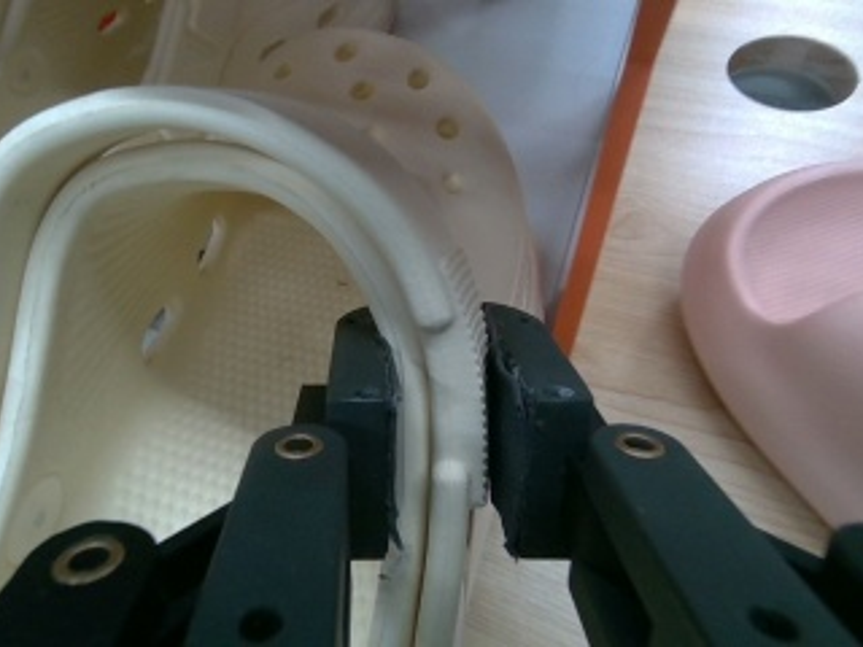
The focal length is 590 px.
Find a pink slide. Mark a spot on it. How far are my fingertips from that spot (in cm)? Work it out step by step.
Where the fingertips would meet: pixel (433, 357), depth ≈ 11.2 cm
Pink slide: pixel (823, 268), depth ≈ 17.3 cm
Forward = object depth − fingertip depth = 17.3 − 11.2 = 6.1 cm
Right of the fingertips ≈ 12.1 cm
Down from the fingertips ≈ -2.3 cm
Straight-line distance = √(forward² + right² + down²) = √(6.1² + 12.1² + (-2.3)²) = 13.7 cm
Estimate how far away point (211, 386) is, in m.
0.17
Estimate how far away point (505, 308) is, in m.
0.11
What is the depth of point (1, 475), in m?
0.11
